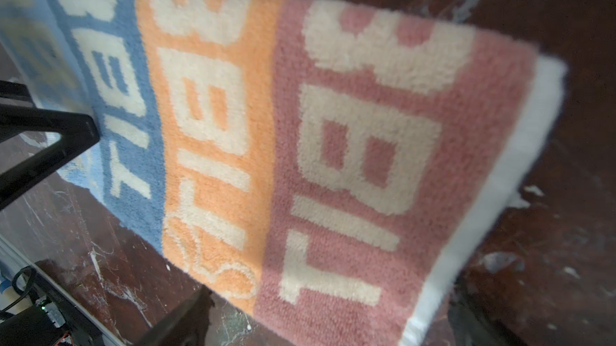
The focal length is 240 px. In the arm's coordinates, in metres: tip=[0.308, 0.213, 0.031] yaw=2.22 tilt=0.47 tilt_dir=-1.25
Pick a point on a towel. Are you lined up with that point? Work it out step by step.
Towel: pixel (317, 150)
Where the gripper would land: (333, 281)
Error right in the picture ≈ -0.006 m
Error up in the picture ≈ 0.055 m
Picture right, in the arm's axes = (cos(yaw), sin(yaw)) = (cos(2.22), sin(2.22)) = (-0.605, 0.797)
Picture up, in the arm's axes = (-sin(yaw), cos(yaw)) = (-0.797, -0.605)
Move = error right · picture right + error up · picture up = -0.006 · (-0.605, 0.797) + 0.055 · (-0.797, -0.605) = (-0.040, -0.038) m
Target = tip + move = (0.308, 0.213) + (-0.040, -0.038) = (0.268, 0.175) m
Distance to move = √((-0.040)² + (-0.038)²) = 0.055 m
Lined up (within 0.02 m)? 0.055 ≥ 0.02, so no
